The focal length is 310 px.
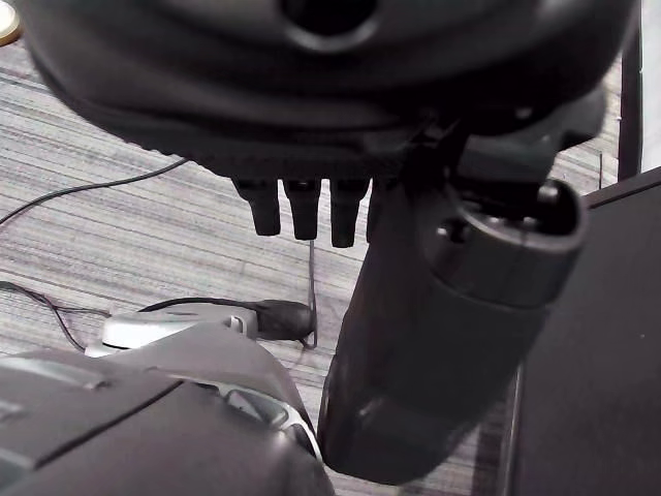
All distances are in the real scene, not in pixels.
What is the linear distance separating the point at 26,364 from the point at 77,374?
0.46 inches

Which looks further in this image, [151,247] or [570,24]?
[151,247]

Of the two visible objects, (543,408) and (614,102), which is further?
(614,102)

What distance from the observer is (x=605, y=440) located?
281 millimetres

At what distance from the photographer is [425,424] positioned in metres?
0.074

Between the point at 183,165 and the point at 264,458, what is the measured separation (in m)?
0.646

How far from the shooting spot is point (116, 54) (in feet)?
0.140

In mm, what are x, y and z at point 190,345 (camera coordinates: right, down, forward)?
(-64, 40, 142)

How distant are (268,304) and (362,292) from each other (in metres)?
0.529

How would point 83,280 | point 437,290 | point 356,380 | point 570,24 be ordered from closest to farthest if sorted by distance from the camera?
point 570,24 → point 437,290 → point 356,380 → point 83,280

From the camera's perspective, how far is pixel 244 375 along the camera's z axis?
0.122 metres

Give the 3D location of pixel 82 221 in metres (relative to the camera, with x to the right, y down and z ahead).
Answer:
(-0.447, -0.066, 0.560)

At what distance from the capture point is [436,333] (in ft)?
0.198

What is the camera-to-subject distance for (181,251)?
0.582 meters

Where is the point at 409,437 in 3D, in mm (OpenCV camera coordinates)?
(19, 45, 79)

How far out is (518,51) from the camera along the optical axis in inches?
1.49

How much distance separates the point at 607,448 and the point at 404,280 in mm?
359

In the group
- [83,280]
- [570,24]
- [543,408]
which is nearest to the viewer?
[570,24]

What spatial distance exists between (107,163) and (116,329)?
46.7cm

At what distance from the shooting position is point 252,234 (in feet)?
2.011

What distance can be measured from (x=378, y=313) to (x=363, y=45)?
5.1 cm

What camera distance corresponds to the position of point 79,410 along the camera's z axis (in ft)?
0.201

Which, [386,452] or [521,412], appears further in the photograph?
[521,412]
